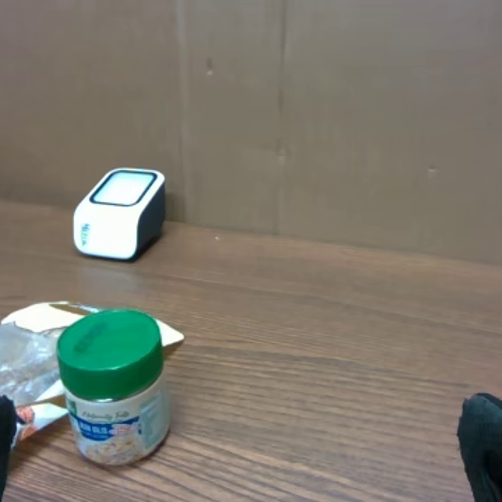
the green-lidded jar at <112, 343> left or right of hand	left
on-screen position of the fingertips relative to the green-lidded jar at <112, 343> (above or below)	below
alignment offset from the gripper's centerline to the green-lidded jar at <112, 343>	left 9 cm / down 10 cm
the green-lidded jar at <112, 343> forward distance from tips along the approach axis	16 cm
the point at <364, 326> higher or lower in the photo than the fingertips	higher
